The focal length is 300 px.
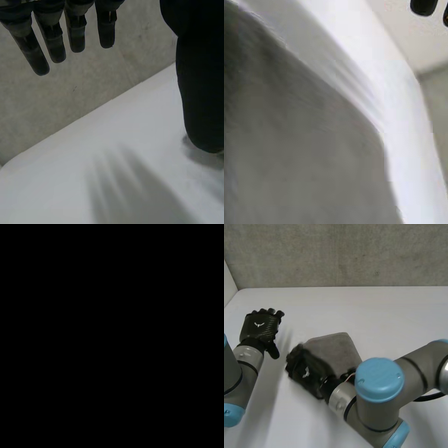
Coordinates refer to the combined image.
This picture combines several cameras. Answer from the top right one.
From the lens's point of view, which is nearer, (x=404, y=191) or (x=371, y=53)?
(x=404, y=191)

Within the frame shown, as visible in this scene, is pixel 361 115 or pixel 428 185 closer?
pixel 361 115

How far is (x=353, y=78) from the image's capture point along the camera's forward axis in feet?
1.364

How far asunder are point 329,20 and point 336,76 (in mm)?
94

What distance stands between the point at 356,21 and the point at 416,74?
0.414 m

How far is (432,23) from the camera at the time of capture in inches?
29.01

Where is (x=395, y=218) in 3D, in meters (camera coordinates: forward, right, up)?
(0.376, 0.074, -0.130)

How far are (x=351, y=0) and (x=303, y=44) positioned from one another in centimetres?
26.6

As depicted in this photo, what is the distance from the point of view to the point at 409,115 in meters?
0.624

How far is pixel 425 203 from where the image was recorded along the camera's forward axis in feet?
1.664

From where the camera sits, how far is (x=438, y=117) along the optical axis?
0.798 m

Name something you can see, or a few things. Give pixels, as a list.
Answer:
- towel (267, 179)

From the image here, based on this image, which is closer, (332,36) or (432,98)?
(332,36)

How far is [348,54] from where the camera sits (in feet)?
1.415

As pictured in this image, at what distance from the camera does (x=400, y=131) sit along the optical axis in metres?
0.525

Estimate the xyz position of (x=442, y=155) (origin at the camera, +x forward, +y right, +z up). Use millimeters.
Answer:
(739, 259, -107)

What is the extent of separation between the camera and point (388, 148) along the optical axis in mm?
442

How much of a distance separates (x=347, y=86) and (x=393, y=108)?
177 millimetres
